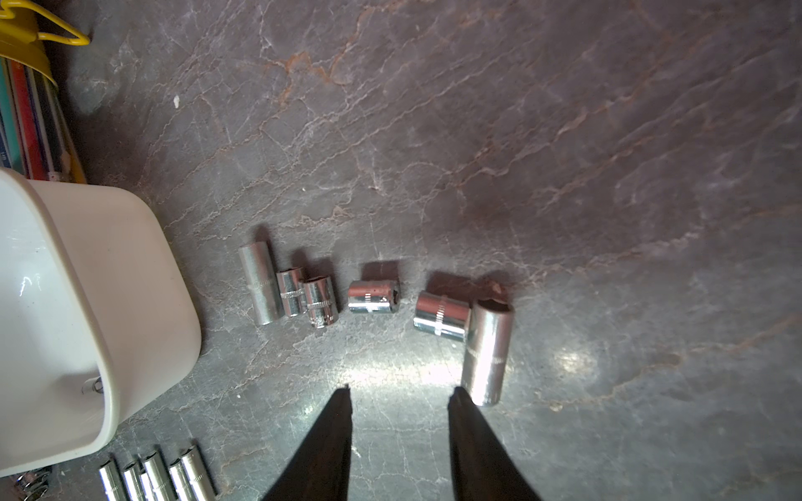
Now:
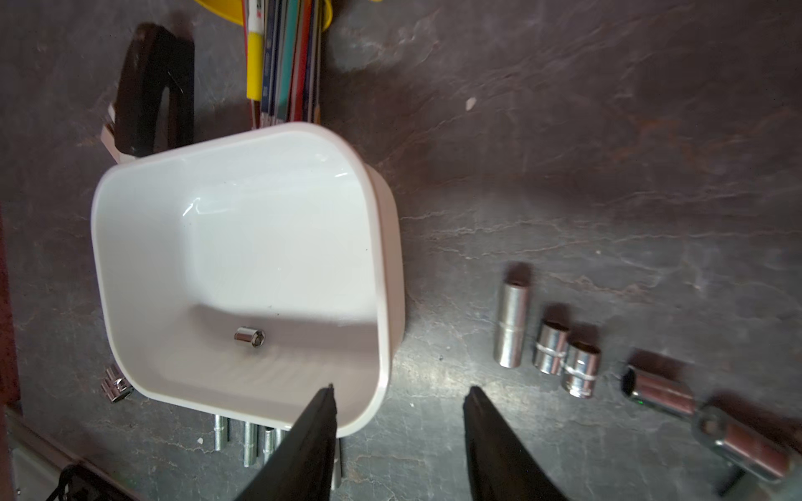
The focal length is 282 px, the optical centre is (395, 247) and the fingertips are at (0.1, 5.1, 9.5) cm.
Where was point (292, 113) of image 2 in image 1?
[29, 165]
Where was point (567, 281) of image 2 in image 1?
[294, 226]
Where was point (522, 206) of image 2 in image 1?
[241, 173]
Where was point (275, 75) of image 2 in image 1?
[6, 138]
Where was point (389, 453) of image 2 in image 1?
[240, 452]
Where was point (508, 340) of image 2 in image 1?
[260, 298]
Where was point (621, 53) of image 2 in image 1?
[252, 12]
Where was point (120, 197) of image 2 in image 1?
out of view
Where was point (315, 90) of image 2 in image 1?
[54, 139]
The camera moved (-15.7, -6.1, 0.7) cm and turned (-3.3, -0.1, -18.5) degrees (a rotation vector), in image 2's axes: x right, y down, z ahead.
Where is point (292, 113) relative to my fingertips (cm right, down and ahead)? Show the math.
Same point in image 1: (29, 165)
Lens distortion: small
Without the rotation = (29, 165) rotated by (3.3, 0.1, 18.5) degrees = (68, 31)
Shift in x = 68 - 292 = -224 px
Pixels from centre = 68 - 395 = -327 px
Depth = (focal length * move right - pixels from centre * move ahead) / shift = (282 * (-15.7) - (-327) * 0.7) / (-224) = (-4427.4 - (-228.9)) / (-224) = -4198.5 / (-224) = 18.7 cm
Right of the camera ~ -6.9 cm
Down from the camera ~ -8.3 cm
From the fingertips = (right, down, depth) - fingertips = (-6.9, -8.3, 18.7) - (0.1, 5.1, 9.5) = (-7.0, -13.4, 9.2) cm
Between the fingers? no
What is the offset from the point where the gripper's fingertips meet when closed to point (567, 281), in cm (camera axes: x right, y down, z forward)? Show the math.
Same point in image 1: (294, 226)
Lens distortion: small
Without the rotation = (294, 226) rotated by (3.3, 0.1, 18.5) degrees = (308, 179)
Shift in x = 308 - 567 = -259 px
Pixels from centre = 308 - 395 = -87 px
Depth = (focal length * move right - pixels from centre * move ahead) / shift = (282 * (-15.7) - (-87) * 0.7) / (-259) = (-4427.4 - (-60.9)) / (-259) = -4366.5 / (-259) = 16.9 cm
Right of the camera = (x - centre x) * depth / focal length = (567 - 395) * 16.9 / 282 = 10.3 cm
Down from the camera = (y - centre y) * depth / focal length = (281 - 247) * 16.9 / 282 = 2.0 cm
From the fingertips = (right, down, depth) - fingertips = (10.3, 2.0, 16.9) - (0.1, 5.1, 9.5) = (10.2, -3.1, 7.4) cm
Between the fingers? no
